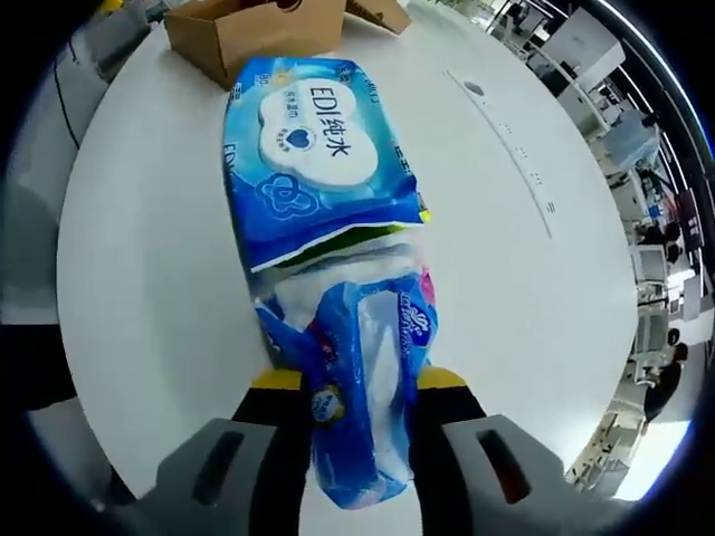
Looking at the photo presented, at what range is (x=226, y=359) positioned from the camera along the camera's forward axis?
0.125 m

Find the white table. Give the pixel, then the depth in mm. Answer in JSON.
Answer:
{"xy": [515, 279], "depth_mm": 185}

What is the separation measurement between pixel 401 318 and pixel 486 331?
0.127 m

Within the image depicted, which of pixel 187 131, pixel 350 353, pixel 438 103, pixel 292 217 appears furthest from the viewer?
pixel 438 103

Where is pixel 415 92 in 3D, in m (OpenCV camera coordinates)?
(0.066, -0.200, 0.215)

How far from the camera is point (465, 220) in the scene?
0.604ft

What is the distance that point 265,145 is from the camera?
0.120 m

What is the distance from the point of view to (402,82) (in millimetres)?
216

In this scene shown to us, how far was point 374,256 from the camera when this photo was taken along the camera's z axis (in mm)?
102

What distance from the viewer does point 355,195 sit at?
12.6cm

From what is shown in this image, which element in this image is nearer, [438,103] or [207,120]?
[207,120]

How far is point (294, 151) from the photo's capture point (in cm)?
12.3

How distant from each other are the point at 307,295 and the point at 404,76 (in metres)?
0.288

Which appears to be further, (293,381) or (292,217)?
(292,217)

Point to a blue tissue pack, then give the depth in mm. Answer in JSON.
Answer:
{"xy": [363, 379], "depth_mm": 73}

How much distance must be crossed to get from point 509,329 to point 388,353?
159 millimetres

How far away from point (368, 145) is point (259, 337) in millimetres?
139

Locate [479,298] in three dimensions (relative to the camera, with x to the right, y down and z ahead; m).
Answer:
(0.098, 0.028, 0.171)

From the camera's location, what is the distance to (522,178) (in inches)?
8.74
